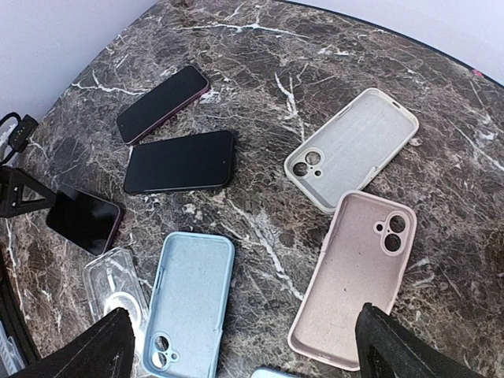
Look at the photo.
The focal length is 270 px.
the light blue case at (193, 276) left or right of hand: left
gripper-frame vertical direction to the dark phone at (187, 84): up
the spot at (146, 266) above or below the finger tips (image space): above
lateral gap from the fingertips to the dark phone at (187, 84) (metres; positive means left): 0.083
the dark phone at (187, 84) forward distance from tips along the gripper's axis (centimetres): 32.6
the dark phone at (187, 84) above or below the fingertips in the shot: above
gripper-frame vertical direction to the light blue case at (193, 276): down
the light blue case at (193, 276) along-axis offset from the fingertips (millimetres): 130
